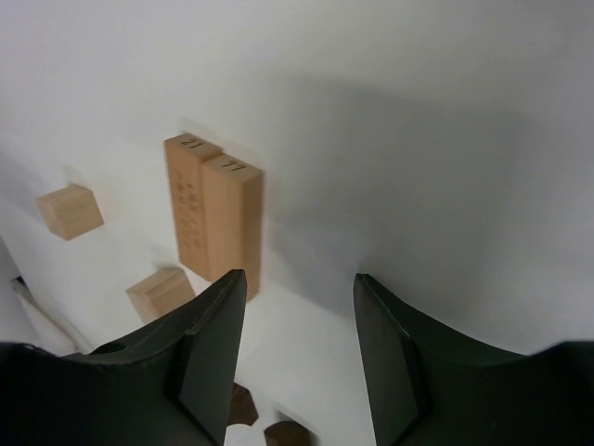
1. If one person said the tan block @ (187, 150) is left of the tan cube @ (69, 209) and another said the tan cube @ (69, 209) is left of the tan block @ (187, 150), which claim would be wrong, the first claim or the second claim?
the first claim
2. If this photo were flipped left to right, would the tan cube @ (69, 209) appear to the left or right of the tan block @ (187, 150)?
right
